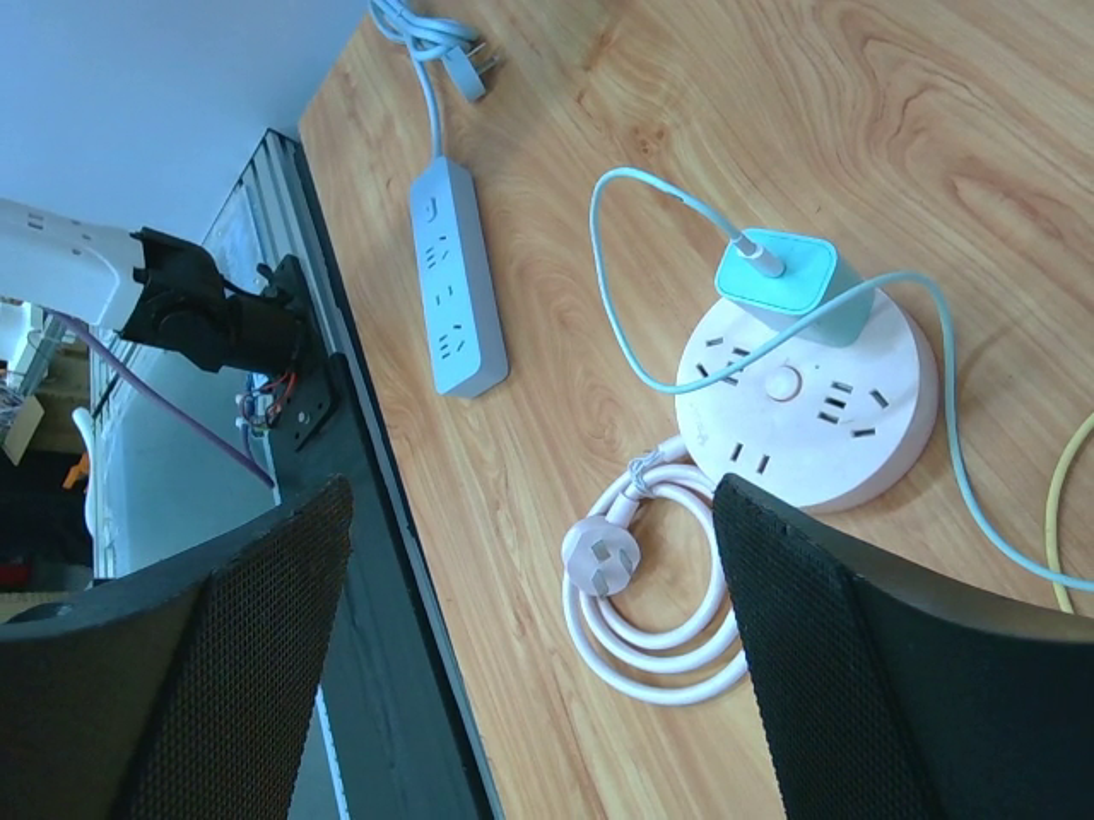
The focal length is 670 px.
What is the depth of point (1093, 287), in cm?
22.6
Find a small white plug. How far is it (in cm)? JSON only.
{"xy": [602, 554], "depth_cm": 30.9}
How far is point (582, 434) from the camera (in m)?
0.37
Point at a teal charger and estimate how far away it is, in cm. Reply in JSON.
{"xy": [814, 277], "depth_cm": 22.0}
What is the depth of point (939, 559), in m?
0.24
